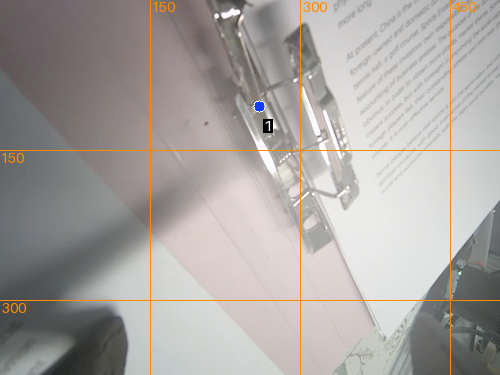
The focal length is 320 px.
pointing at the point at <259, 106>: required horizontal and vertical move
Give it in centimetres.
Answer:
left: 0.1 and up: 5.4
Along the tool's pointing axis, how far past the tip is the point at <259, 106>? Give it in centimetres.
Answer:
3.9
